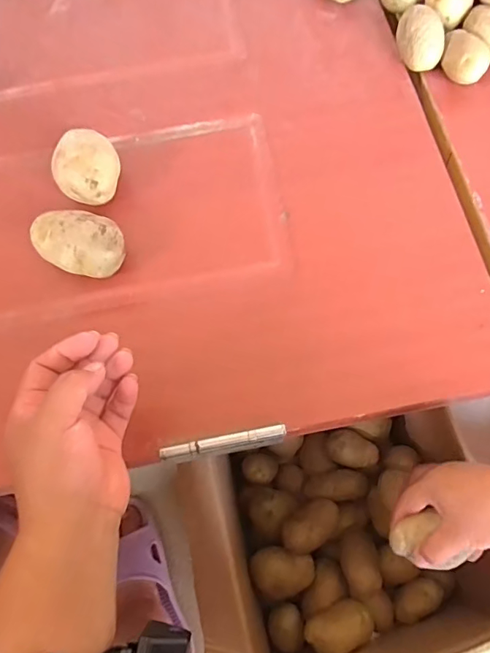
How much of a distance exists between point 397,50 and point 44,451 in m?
0.543

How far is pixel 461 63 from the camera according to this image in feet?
1.662

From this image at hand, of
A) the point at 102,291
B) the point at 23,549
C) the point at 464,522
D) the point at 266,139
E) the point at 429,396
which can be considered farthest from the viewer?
the point at 266,139

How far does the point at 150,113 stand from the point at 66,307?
0.774 feet

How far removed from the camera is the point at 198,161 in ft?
1.683

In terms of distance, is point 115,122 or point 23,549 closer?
point 23,549

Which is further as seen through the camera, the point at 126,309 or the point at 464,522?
the point at 126,309

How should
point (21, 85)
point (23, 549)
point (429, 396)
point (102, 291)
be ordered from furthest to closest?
point (21, 85), point (102, 291), point (429, 396), point (23, 549)

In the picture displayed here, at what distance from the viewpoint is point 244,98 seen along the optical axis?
542 millimetres

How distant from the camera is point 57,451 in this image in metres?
0.278

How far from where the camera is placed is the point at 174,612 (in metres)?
0.694

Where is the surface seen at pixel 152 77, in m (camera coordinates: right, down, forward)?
(-0.102, -0.280, 0.560)

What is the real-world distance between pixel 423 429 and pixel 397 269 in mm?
267

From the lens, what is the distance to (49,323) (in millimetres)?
469

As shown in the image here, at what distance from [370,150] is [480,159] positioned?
11.8cm

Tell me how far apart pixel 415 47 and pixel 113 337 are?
1.467ft

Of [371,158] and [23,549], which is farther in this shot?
[371,158]

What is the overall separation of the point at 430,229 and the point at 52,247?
349mm

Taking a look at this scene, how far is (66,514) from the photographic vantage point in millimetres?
272

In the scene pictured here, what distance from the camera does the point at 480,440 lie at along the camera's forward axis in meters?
0.761

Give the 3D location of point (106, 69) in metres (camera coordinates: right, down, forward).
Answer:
(-0.157, -0.294, 0.576)

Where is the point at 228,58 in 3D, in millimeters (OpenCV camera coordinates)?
(-18, -306, 566)

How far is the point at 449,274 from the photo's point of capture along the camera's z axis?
435mm
